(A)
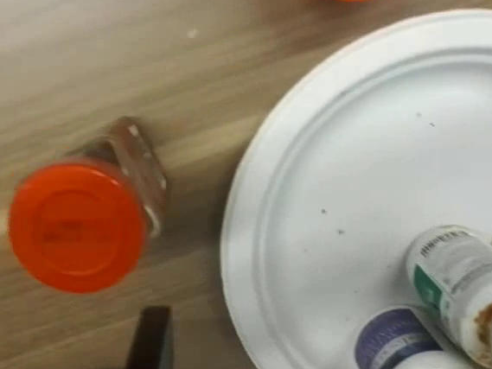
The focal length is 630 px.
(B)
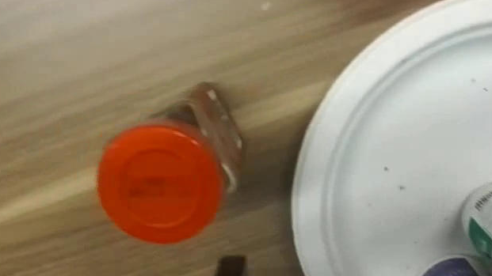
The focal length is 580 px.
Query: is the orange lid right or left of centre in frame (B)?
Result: Left
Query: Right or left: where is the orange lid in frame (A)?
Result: Left
